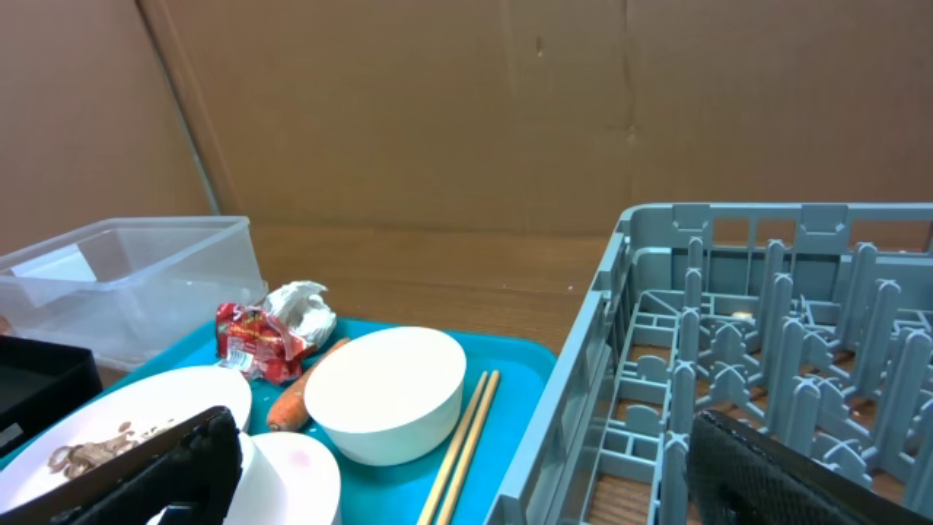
If the gripper were to line up with the small orange carrot at pixel (286, 420), would it shift left or right? -> left
Test item: indicate whether the white bowl at pixel (384, 391) is located left or right of the gripper. -> left
would 400 mm of forward travel leave the gripper short of the white bowl at pixel (384, 391)
Reply YES or NO. -> NO.
In which direction and by how much should the end effector translate sideways to align with the red shiny snack wrapper at pixel (260, 350), in mm? -> left 198
What's the depth to the red shiny snack wrapper at pixel (260, 350), in mm? Digits only. -> 456
